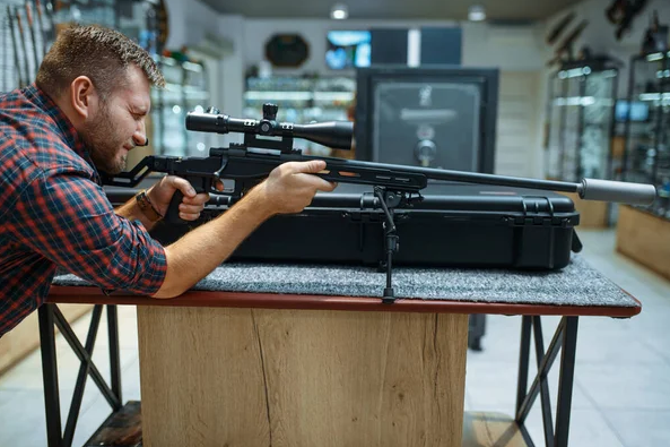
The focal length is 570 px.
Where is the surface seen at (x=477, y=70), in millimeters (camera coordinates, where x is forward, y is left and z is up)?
(2862, -721, 772)

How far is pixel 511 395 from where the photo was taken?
2664mm

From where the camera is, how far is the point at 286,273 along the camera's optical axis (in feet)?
5.16

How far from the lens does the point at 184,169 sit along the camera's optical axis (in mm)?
1452

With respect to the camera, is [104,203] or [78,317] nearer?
[104,203]

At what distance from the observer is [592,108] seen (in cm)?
726

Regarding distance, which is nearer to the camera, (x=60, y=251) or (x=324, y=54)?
(x=60, y=251)

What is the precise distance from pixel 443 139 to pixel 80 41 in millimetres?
2067

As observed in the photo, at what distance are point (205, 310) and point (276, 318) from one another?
196 mm

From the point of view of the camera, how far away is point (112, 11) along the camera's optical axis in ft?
14.6

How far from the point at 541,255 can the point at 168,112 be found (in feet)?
19.6

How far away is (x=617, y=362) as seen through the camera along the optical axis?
305cm

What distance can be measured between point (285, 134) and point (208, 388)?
76cm

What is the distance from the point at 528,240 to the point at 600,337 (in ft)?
7.34

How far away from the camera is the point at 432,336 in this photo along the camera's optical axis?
1528mm

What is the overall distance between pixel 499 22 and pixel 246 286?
30.2ft

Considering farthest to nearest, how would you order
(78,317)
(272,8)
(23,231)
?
(272,8) > (78,317) > (23,231)

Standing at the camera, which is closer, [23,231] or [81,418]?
[23,231]

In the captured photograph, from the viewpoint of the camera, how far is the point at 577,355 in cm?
315

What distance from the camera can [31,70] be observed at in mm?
3458

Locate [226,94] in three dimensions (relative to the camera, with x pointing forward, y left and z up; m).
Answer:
(9.27, 1.78, 2.11)

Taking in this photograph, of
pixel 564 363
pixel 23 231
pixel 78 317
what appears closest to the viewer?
pixel 23 231

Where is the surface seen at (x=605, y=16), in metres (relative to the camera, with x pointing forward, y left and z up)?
(7.41, -3.54, 2.71)
